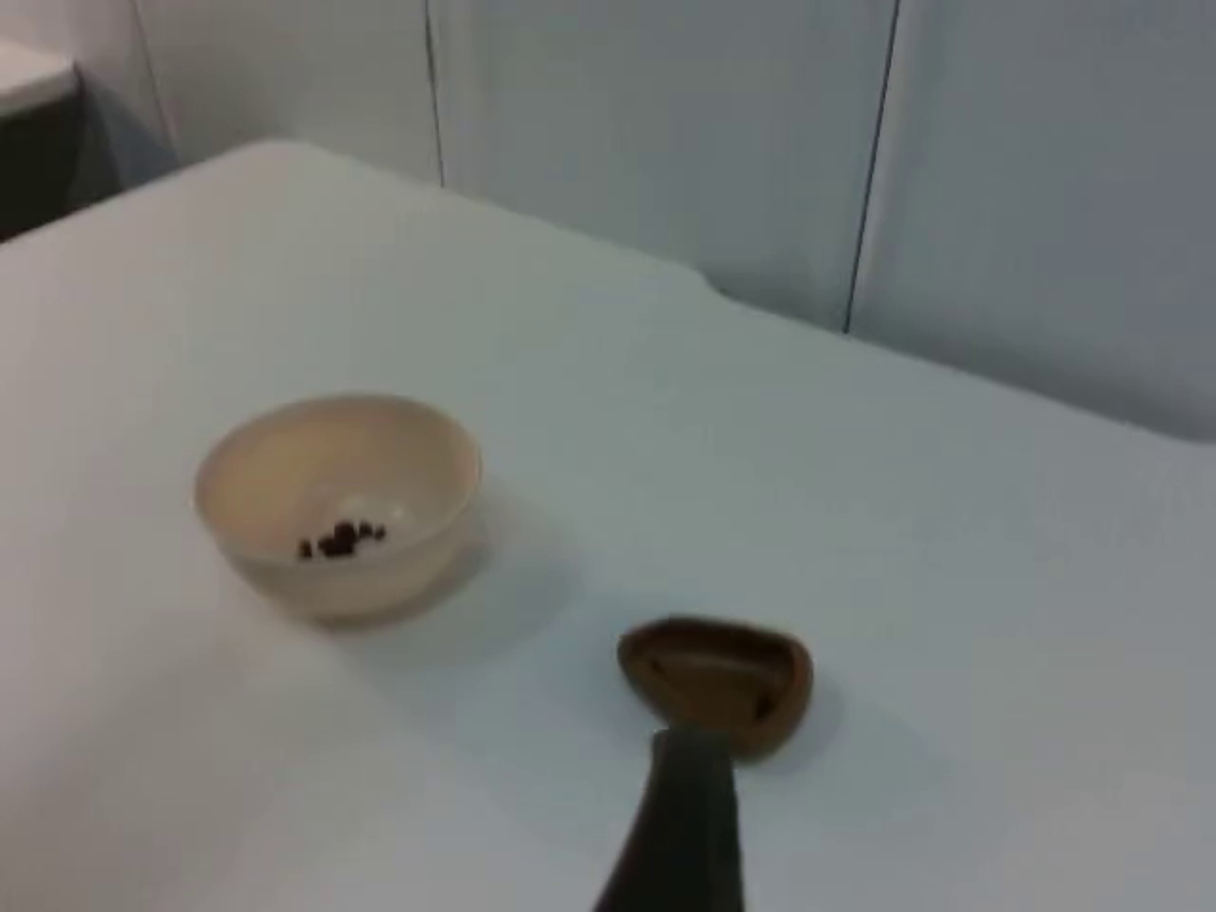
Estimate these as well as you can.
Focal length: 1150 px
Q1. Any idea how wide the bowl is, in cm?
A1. 13.9 cm

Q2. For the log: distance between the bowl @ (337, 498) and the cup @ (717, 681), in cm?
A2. 24.9 cm

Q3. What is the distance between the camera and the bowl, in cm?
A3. 66.5 cm

